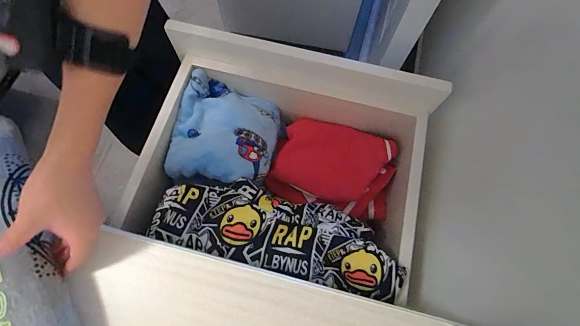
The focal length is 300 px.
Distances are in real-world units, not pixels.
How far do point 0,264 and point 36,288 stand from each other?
40 millimetres

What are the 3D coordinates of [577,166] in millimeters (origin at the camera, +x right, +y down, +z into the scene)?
(385, 5, 402)

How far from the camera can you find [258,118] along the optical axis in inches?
22.31

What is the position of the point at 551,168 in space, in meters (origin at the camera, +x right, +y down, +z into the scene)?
(0.405, 0.008, 0.464)

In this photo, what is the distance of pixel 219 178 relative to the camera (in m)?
0.501

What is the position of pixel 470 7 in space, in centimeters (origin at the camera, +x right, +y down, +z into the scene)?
(36.1, -31.1, 60.0)

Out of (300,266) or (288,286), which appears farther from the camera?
(300,266)

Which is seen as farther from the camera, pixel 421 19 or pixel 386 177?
pixel 386 177

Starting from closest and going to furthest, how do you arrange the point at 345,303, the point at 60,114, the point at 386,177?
the point at 60,114 → the point at 345,303 → the point at 386,177

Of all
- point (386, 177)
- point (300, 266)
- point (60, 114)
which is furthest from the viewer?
point (386, 177)

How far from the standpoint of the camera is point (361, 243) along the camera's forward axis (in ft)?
1.395

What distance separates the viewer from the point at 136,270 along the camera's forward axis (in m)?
0.351

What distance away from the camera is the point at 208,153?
1.626ft

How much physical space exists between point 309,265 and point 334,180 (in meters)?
0.198

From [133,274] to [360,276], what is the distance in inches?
11.52

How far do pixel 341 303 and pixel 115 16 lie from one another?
0.362 m

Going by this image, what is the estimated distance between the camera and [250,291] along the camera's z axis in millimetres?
345

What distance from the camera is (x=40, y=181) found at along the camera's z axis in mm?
270

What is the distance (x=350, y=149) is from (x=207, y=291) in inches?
14.86

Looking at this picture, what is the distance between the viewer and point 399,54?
56.5 cm

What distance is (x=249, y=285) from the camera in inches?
13.68

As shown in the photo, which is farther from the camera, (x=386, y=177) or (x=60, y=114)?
(x=386, y=177)

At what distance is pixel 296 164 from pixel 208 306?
0.327m
